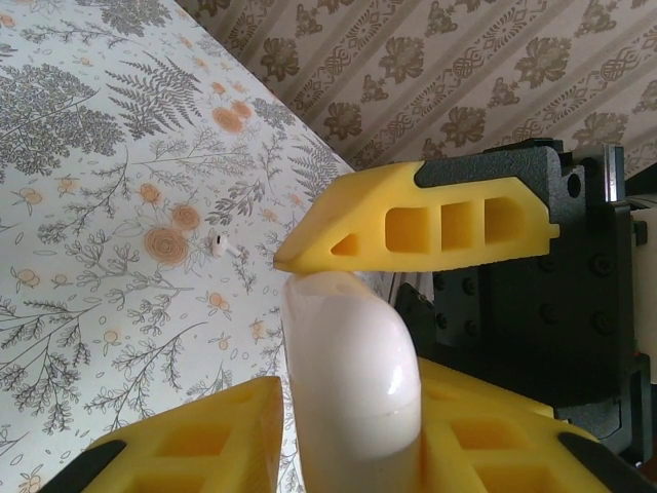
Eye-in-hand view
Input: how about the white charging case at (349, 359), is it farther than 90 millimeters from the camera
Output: nope
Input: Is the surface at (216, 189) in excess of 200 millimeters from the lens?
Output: yep
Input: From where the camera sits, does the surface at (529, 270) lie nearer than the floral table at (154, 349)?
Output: yep
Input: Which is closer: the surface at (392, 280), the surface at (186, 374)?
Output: surface at (186, 374)
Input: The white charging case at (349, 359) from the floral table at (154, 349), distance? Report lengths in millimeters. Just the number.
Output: 288
